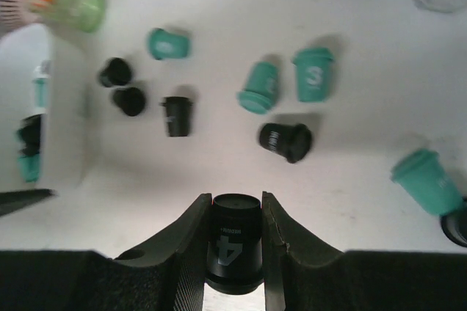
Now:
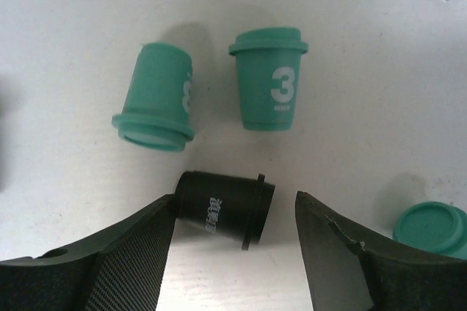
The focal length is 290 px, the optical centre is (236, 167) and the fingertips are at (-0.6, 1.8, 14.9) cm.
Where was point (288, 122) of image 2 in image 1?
[319, 96]
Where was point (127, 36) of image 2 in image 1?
[247, 59]
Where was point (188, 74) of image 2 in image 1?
[271, 74]
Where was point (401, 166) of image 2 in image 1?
[406, 125]
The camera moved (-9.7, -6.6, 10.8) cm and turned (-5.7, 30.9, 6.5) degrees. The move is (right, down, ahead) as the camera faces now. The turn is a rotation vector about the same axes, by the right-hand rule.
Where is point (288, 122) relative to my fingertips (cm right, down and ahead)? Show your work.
Match in image 1: (319, 96)
Lens distortion: small
With the camera's turn undone = (319, 96) rotated by (5.7, -30.9, -6.5) degrees = (148, 64)
Disparity in x = 148 - 288 = -140 px
Pixels from centre = 148 - 236 = -88 px
Depth = (focal length · move right - pixels from centre · move ahead) / disparity = (290 · (-9.7) - (-88) · 10.8) / (-140) = (-2813 - (-950.4)) / (-140) = -1862.6 / (-140) = 13.3 cm
Right of the camera = (x - centre x) · depth / focal length = (288 - 236) · 13.3 / 290 = 2.4 cm
Down from the camera = (y - centre y) · depth / focal length = (122 - 167) · 13.3 / 290 = -2.1 cm
Offset = (right, down, depth) - fingertips = (2.4, -2.1, 13.3) - (-0.6, 1.8, 14.9) = (3.0, -3.9, -1.6) cm
Between the fingers? no
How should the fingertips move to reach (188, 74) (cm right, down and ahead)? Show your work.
Match in image 1: (271, 74)
Lens distortion: small
With the camera's turn undone = (271, 74) rotated by (5.7, -30.9, -6.5) degrees = (90, 35)
Disparity in x = 90 - 188 = -98 px
Pixels from centre = 90 - 236 = -146 px
Depth = (focal length · move right - pixels from centre · move ahead) / disparity = (290 · (-9.7) - (-146) · 10.8) / (-98) = (-2813 - (-1576.8)) / (-98) = -1236.2 / (-98) = 12.6 cm
Right of the camera = (x - centre x) · depth / focal length = (188 - 236) · 12.6 / 290 = -2.1 cm
Down from the camera = (y - centre y) · depth / focal length = (74 - 167) · 12.6 / 290 = -4.0 cm
Offset = (right, down, depth) - fingertips = (-2.1, -4.0, 12.6) - (-0.6, 1.8, 14.9) = (-1.5, -5.8, -2.3) cm
Between the fingers? no
